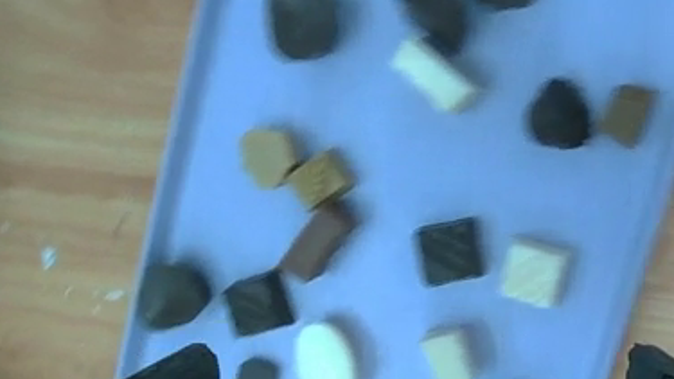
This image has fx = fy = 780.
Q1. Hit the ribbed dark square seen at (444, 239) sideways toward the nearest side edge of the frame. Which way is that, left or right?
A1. right

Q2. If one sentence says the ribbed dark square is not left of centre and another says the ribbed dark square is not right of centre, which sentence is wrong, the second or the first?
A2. the second

